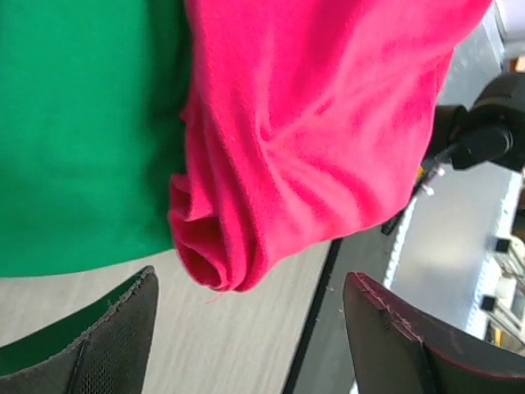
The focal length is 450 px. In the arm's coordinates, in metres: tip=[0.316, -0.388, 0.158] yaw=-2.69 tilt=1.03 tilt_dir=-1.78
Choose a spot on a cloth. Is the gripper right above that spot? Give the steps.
Cloth: pixel (324, 42)
Going straight down, the gripper lands at: (153, 249)
Gap right in the image ≈ 0.038 m
Gap up in the image ≈ 0.081 m
Image right, in the arm's axes = (cos(yaw), sin(yaw)) = (cos(-2.69), sin(-2.69)) = (-0.900, -0.436)
Image up, in the arm's axes = (-sin(yaw), cos(yaw)) = (0.436, -0.900)
Move = gap right × image right + gap up × image up = 0.038 × (-0.900, -0.436) + 0.081 × (0.436, -0.900) = (0.001, -0.089) m
New position = tip + move = (0.316, -0.388) + (0.001, -0.089) = (0.317, -0.477) m
Distance to move = √(0.001² + (-0.089)²) = 0.089 m
Lined up (within 0.02 m)? 0.089 ≥ 0.02, so no
